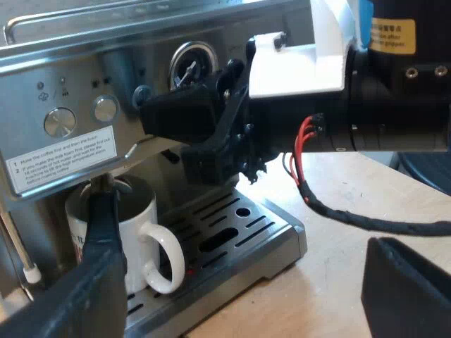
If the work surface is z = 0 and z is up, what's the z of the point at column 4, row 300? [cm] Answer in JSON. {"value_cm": 4.8}
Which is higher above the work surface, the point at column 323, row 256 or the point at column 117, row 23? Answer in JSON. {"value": "point at column 117, row 23"}
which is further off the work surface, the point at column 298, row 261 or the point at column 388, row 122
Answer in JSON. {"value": "point at column 388, row 122"}
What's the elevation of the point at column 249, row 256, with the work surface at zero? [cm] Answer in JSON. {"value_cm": 5.5}
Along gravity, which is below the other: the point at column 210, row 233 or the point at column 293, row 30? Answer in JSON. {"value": "point at column 210, row 233"}
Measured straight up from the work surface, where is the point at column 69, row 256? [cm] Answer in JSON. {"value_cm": 7.4}
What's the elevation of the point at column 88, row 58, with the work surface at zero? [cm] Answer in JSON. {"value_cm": 30.5}
